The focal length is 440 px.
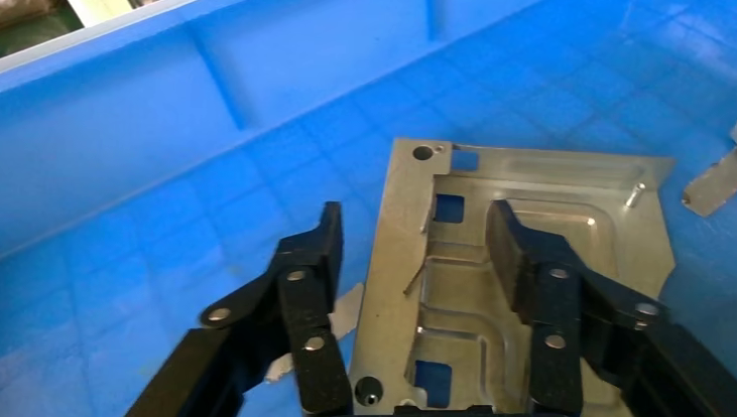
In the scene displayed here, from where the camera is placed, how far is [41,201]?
10.22 inches

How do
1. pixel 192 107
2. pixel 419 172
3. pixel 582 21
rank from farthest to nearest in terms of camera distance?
pixel 582 21 → pixel 192 107 → pixel 419 172

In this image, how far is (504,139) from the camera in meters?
0.275

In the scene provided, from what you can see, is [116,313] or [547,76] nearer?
[116,313]

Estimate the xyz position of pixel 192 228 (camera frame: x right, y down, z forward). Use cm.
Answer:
(-10.4, 1.2, 26.3)

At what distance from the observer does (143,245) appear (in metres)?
0.261

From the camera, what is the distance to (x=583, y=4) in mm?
354

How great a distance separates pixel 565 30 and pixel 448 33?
3.68 inches

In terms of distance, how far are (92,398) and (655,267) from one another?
27.1 centimetres

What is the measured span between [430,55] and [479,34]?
47mm

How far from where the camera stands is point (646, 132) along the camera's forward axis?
0.864ft

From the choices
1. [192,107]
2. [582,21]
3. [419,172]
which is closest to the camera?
[419,172]

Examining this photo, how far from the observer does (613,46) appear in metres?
0.318

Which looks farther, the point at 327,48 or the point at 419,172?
the point at 327,48

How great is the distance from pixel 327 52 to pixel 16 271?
22.8 centimetres

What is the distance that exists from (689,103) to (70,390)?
0.387 m

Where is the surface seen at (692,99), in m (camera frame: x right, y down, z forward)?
(0.212, -0.072, 0.275)

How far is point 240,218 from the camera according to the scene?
26.3 centimetres

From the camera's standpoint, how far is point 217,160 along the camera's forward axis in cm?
29.6

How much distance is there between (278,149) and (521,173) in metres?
0.157

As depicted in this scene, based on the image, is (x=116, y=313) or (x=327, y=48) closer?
(x=116, y=313)

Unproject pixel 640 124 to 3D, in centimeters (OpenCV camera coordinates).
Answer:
(17.2, -5.3, 26.8)

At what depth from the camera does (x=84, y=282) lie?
9.85 inches
